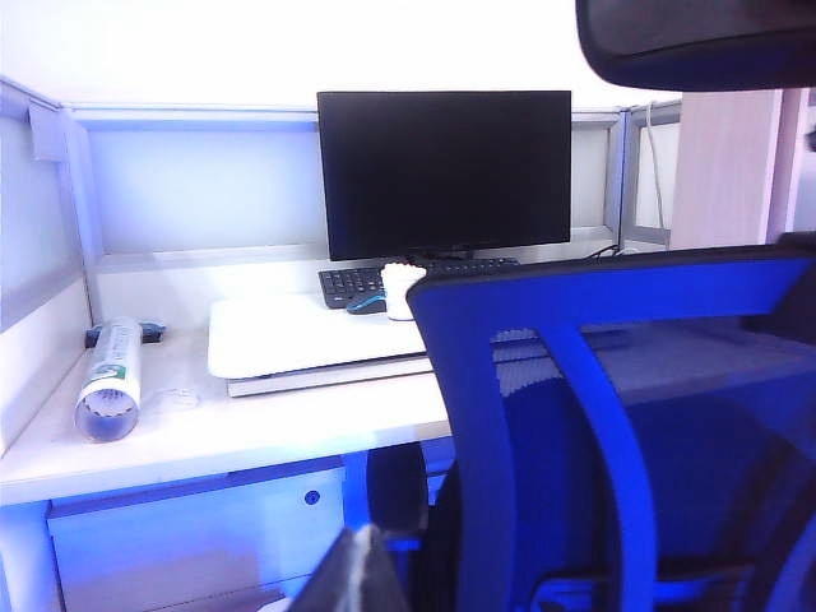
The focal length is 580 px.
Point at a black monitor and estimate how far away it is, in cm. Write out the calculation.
Location: (445, 172)
Opposite edges: (323, 176), (570, 174)
Span in pixels = √((570 - 323)² + (176 - 174)²) = 247 px
Actual span ≈ 52.1 cm
Distance from the camera = focal length · actual span / span in pixels = 580 · 52.1 / 247 = 122.3 cm
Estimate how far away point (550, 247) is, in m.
1.40
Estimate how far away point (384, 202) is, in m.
1.13
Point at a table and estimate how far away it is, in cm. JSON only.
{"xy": [256, 422], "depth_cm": 76.1}
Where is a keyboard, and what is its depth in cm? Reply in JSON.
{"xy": [351, 284], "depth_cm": 121.1}
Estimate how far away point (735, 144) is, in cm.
98.3
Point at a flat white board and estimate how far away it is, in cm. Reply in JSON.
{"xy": [307, 337], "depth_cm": 95.9}
